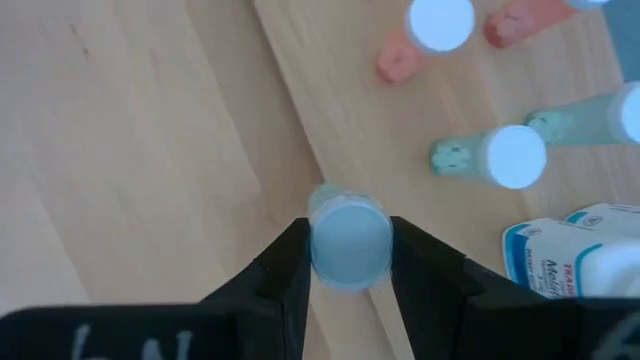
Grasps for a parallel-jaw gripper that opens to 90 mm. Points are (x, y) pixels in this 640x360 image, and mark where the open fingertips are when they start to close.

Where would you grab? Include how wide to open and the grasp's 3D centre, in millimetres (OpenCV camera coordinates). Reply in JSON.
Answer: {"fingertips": [[476, 110], [476, 205]], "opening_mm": 48, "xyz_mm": [79, -11, 164]}

